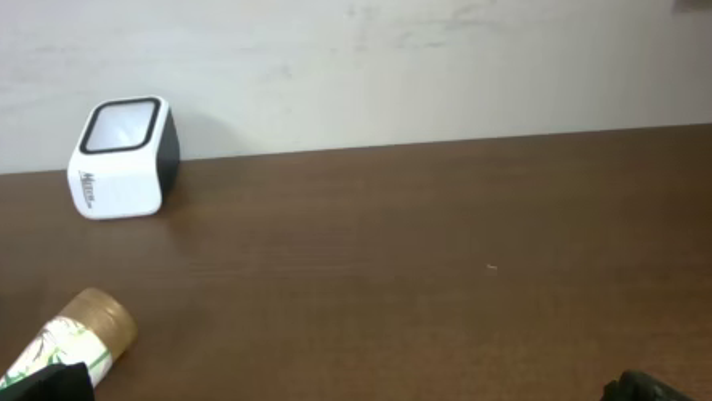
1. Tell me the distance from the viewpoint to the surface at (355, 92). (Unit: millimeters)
roughly 607 mm
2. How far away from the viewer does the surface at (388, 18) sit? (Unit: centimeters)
roughly 56.7 cm
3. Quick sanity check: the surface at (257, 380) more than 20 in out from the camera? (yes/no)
no
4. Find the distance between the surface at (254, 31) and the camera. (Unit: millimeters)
roughly 572 mm
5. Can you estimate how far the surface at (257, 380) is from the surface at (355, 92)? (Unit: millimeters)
roughly 375 mm
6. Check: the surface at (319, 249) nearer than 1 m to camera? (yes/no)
yes
